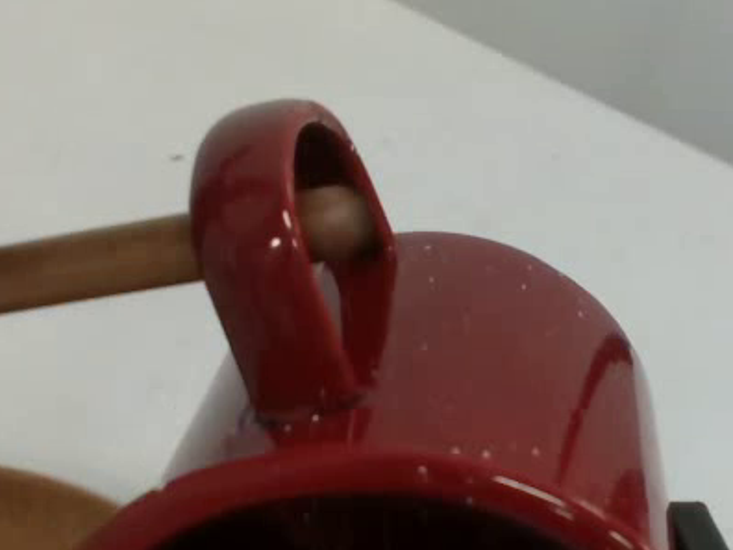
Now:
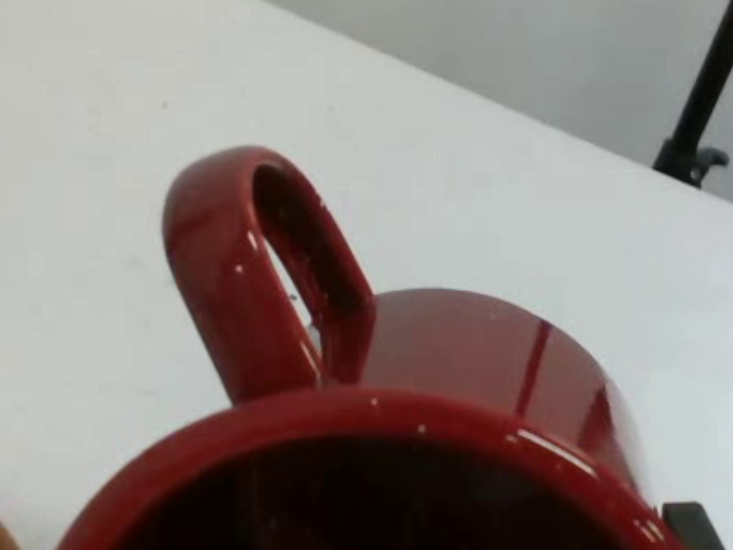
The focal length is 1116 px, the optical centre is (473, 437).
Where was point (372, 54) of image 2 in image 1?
[587, 105]
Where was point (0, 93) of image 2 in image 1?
[209, 117]
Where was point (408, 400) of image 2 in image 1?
moved
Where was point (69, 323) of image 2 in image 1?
hidden
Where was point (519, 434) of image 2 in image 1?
moved
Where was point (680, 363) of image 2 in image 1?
out of view
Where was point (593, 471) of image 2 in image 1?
moved
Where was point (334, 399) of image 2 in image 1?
moved
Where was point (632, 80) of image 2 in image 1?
out of view
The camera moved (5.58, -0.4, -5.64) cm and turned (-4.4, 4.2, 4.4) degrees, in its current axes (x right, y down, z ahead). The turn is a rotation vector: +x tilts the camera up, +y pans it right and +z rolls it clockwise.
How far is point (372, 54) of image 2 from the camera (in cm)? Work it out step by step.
In image 1: (587, 105)
Lens distortion: small
Corrected for the turn = (587, 105) rotated by (4.4, -4.2, -4.4) degrees = (477, 6)
Disparity in x = 477 - 372 = 105 px
Pixels from centre = 477 - 473 = 4 px
Depth = (focal length * move right - pixels from centre * move ahead) / disparity = (1116 * 5.58 - 4 * (-5.64)) / 105 = (6227.28 - (-22.56)) / 105 = 6249.84 / 105 = 59.5 cm
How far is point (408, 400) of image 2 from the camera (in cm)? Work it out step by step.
In image 1: it moved, so can't triangulate
Depth ≈ 13.1 cm
